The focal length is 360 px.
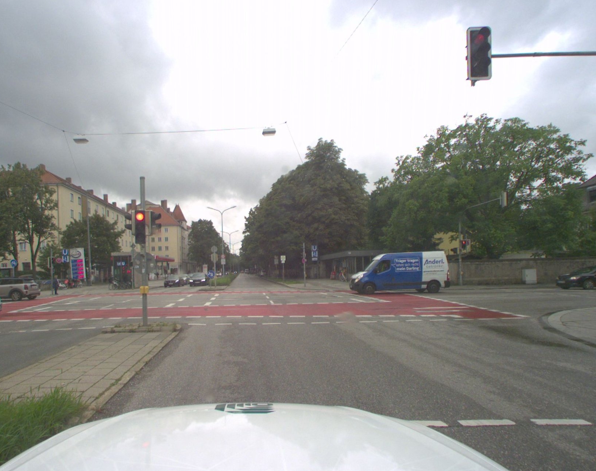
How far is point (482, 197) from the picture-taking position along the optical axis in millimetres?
30375

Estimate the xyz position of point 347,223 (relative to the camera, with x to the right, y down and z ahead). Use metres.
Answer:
(5.98, -1.41, 47.97)

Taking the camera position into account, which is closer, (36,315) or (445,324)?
(445,324)

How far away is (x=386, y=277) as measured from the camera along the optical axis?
860 inches

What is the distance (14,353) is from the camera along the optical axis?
6.15 metres

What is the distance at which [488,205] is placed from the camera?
30.7m

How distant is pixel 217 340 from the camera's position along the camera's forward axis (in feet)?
24.4

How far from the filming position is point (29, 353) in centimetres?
613

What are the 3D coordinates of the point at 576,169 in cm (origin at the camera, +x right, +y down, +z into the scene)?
(1891, -430, 2884)

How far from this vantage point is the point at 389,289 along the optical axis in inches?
861

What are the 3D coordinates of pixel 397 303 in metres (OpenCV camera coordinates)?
(4.05, 2.87, 15.61)

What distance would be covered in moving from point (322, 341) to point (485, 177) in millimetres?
25413

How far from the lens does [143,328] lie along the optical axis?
8.32 meters

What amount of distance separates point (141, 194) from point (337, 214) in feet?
128

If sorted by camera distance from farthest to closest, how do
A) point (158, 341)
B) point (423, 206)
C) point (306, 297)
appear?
point (423, 206)
point (306, 297)
point (158, 341)

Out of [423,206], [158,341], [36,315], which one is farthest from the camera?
[423,206]

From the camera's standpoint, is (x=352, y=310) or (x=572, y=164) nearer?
(x=352, y=310)

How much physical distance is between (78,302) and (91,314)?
24.0ft

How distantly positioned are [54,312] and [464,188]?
2575 cm

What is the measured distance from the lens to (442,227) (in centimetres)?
2941

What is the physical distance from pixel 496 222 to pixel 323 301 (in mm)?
18464

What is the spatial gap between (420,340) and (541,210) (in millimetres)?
27344

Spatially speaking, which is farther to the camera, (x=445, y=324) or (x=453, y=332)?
(x=445, y=324)
